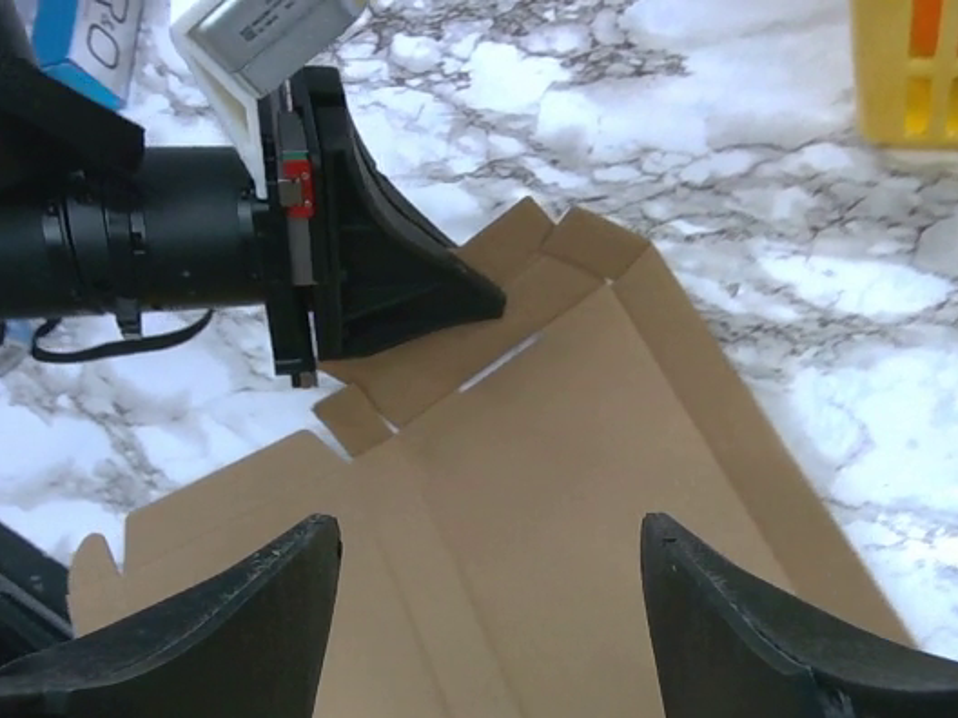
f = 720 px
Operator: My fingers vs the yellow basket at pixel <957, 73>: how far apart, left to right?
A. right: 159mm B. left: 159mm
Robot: A
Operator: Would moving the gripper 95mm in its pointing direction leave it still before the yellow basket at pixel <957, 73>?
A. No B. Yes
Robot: B
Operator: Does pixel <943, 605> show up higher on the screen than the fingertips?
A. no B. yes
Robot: A
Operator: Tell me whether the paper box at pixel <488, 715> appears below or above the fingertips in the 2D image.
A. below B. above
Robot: A
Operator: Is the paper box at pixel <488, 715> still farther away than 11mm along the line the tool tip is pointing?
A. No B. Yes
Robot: B
